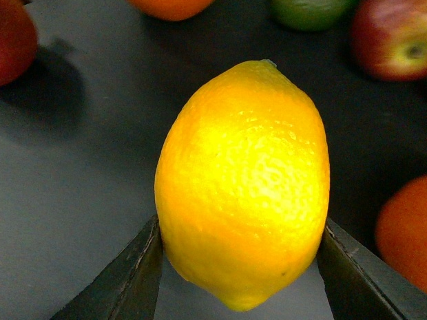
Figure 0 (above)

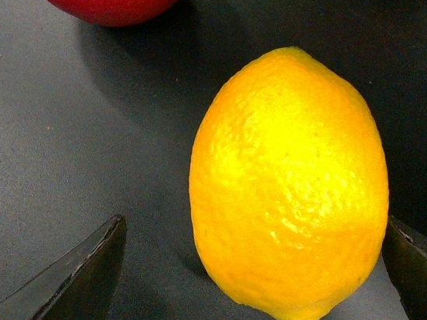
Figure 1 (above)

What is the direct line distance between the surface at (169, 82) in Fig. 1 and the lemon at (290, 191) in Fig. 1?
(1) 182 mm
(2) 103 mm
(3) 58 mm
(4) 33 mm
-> (2) 103 mm
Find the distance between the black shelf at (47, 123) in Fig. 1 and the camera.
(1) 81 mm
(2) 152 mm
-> (2) 152 mm
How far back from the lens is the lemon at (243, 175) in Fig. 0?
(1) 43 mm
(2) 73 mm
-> (2) 73 mm
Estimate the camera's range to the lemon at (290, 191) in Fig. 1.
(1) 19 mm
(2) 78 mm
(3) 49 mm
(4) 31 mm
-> (2) 78 mm
